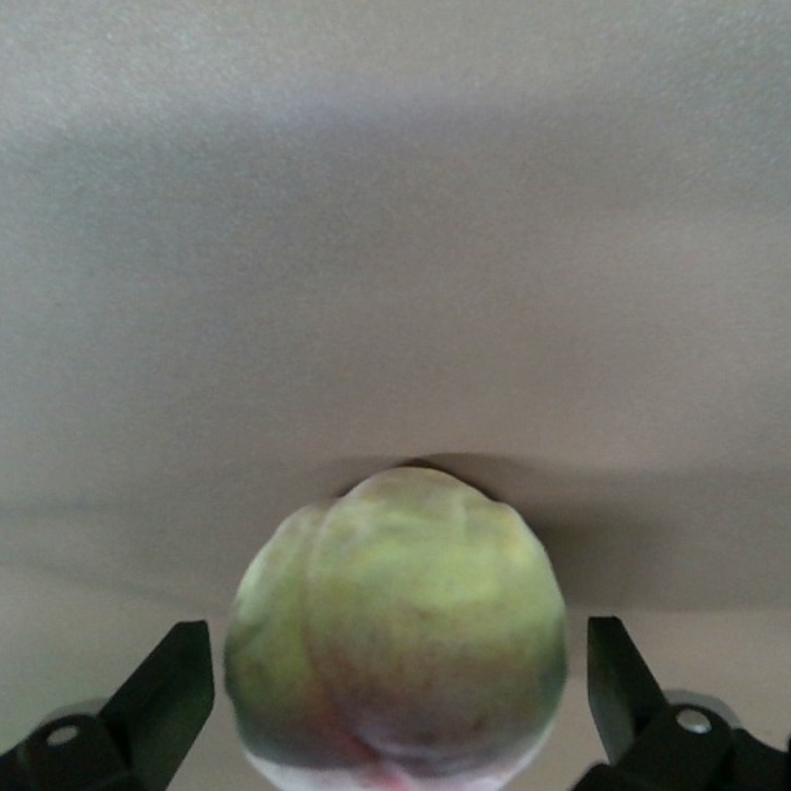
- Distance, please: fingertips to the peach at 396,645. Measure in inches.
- 1.6 inches
